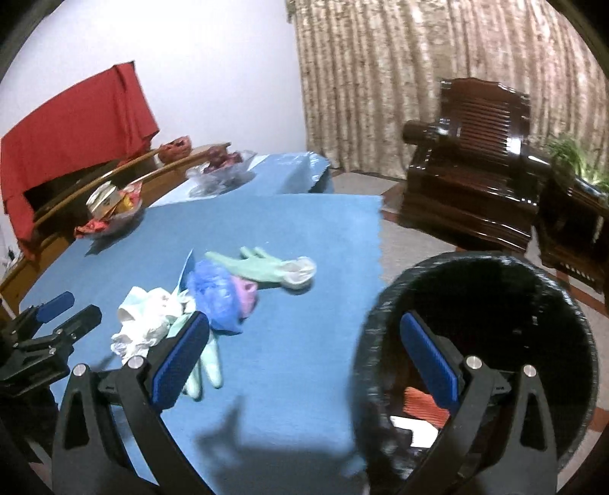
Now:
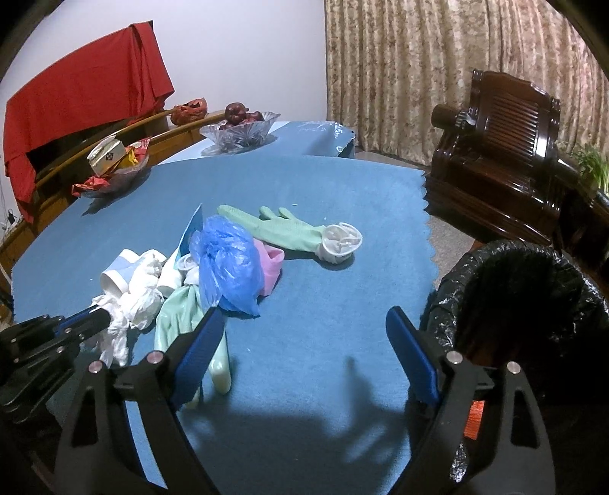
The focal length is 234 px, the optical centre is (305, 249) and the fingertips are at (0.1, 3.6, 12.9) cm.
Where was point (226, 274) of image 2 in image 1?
[214, 303]
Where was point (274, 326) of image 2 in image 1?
[251, 338]
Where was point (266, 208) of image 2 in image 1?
[244, 248]
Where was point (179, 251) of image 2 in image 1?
[179, 288]
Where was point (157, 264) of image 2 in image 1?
[163, 299]
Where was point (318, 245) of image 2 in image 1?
[282, 277]
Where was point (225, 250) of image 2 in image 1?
[212, 286]
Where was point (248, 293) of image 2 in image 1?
[231, 316]
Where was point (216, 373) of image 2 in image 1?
[211, 373]
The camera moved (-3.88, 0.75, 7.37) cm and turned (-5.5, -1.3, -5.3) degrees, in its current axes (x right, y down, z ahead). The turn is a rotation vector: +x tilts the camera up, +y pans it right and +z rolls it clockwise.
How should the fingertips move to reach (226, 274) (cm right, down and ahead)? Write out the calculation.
Match in image 1: (214, 303)
Lens distortion: small
With the camera's turn undone = (214, 303) rotated by (5.5, 1.3, 5.3) degrees = (218, 271)
Disparity in x = 218 - 226 = -8 px, too small to triangulate
Estimated depth: about 18.4 cm
Right of the camera: about -6.5 cm
Down from the camera: about 2.0 cm
From the fingertips = (right, down, depth) - fingertips = (-6.5, 2.0, 18.4) - (0.1, 3.6, 12.9) = (-6.6, -1.6, 5.5) cm
If I closed now, would that point be between the fingertips? no
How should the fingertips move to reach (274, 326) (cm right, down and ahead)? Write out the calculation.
Match in image 1: (251, 338)
Lens distortion: too large to triangulate
Estimated depth: about 19.7 cm
Right of the camera: about -2.8 cm
Down from the camera: about 6.8 cm
From the fingertips = (right, down, depth) - fingertips = (-2.8, 6.8, 19.7) - (0.1, 3.6, 12.9) = (-2.9, 3.2, 6.8) cm
If I closed now, would that point be between the fingertips? no
